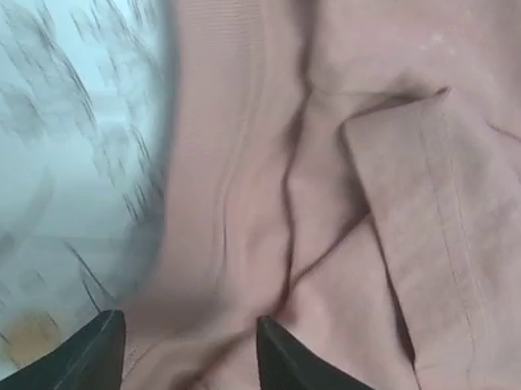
does the gripper's pointing line pass within 4.9 cm of the pink fabric @ (x=396, y=173)
Write 1 for yes and 0 for no. Answer: 0
How far is the pink fabric @ (x=396, y=173) in front of your fingers, counting only the gripper's forward direction? Answer: About 4.8 cm.
